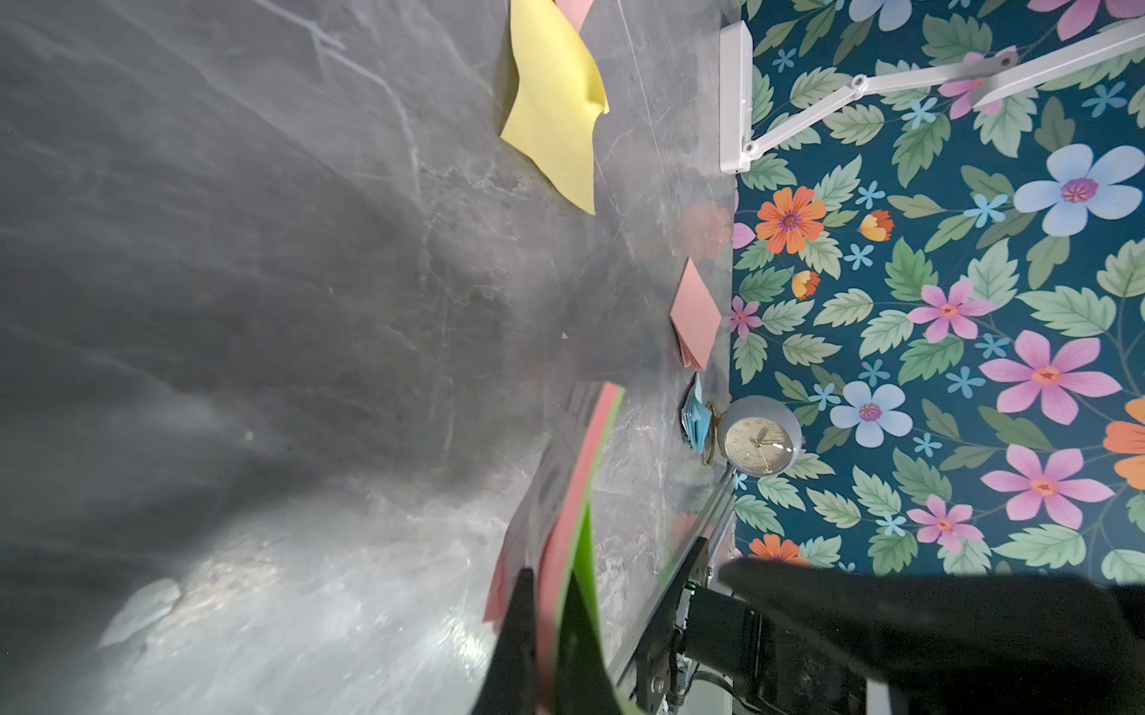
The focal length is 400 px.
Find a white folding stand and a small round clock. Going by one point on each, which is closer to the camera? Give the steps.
White folding stand: at (1008, 75), depth ≈ 34.3 cm
Small round clock: at (757, 433), depth ≈ 45.9 cm
Depths: 34.3 < 45.9
Answer: white folding stand
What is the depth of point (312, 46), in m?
0.108
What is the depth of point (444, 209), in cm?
14.6
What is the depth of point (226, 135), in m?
0.094
